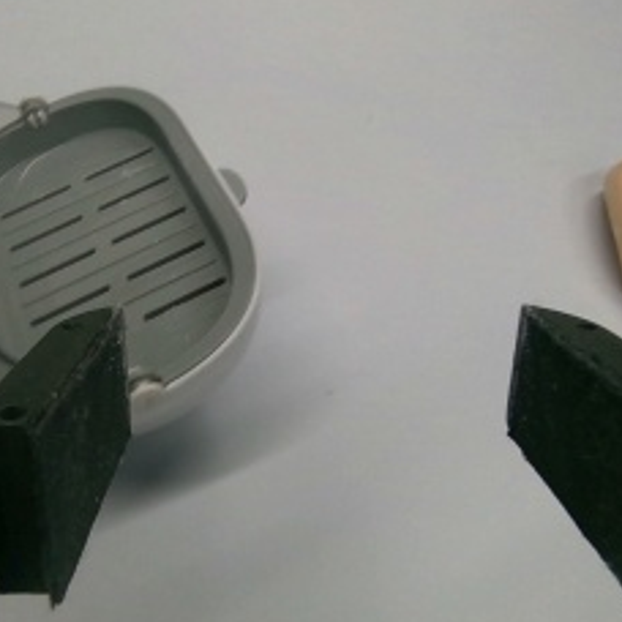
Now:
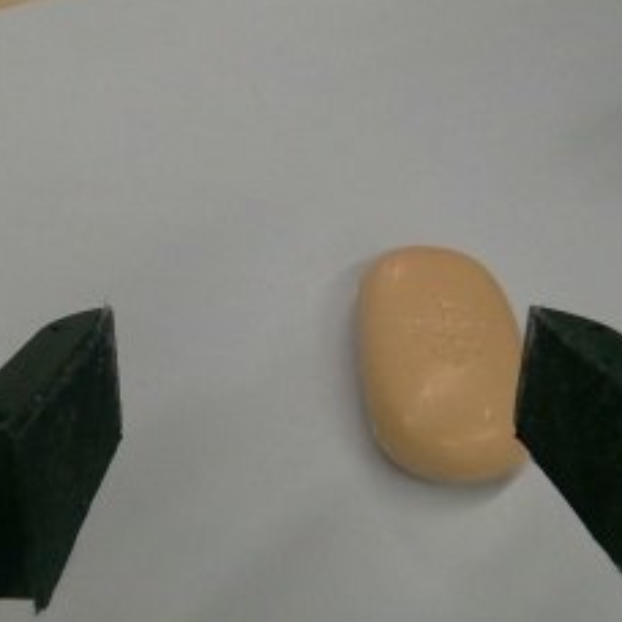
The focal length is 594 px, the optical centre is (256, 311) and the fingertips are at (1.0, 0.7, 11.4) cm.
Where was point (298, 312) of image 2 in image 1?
[548, 197]
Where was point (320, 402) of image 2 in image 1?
[574, 258]
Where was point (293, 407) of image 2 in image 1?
[553, 258]
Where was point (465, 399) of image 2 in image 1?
out of view
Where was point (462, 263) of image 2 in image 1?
out of view
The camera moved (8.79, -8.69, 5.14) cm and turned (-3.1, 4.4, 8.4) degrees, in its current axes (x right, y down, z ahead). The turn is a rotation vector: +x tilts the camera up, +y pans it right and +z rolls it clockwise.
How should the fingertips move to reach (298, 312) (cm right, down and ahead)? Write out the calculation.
Match in image 1: (548, 197)
Lens distortion: small
Corrected for the turn = (548, 197) rotated by (3.1, -4.4, -8.4) degrees = (476, 130)
Shift in y = 130 - 312 = -182 px
Pixels from centre = 130 - 311 = -181 px
Depth = (focal length * move down - pixels from centre * move ahead) / shift = (594 * (-8.69) - (-181) * 5.14) / (-182) = (-5161.86 - (-930.34)) / (-182) = -4231.52 / (-182) = 23.3 cm
Right of the camera = (x - centre x) * depth / focal length = (298 - 256) * 23.3 / 594 = 1.6 cm
Down from the camera = (y - centre y) * depth / focal length = (312 - 311) * 23.3 / 594 = 0.0 cm
Offset = (right, down, depth) - fingertips = (1.6, 0.0, 23.3) - (1.0, 0.7, 11.4) = (0.6, -0.7, 11.9) cm
Between the fingers? no
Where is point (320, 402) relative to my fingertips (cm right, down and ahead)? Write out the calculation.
Match in image 1: (574, 258)
Lens distortion: small
Corrected for the turn = (574, 258) rotated by (3.1, -4.4, -8.4) degrees = (507, 187)
Shift in y = 187 - 402 = -215 px
Pixels from centre = 187 - 311 = -124 px
Depth = (focal length * move down - pixels from centre * move ahead) / shift = (594 * (-8.69) - (-124) * 5.14) / (-215) = (-5161.86 - (-637.36)) / (-215) = -4524.5 / (-215) = 21.0 cm
Right of the camera = (x - centre x) * depth / focal length = (320 - 256) * 21.0 / 594 = 2.3 cm
Down from the camera = (y - centre y) * depth / focal length = (402 - 311) * 21.0 / 594 = 3.2 cm
Offset = (right, down, depth) - fingertips = (2.3, 3.2, 21.0) - (1.0, 0.7, 11.4) = (1.3, 2.5, 9.6) cm
Between the fingers? no
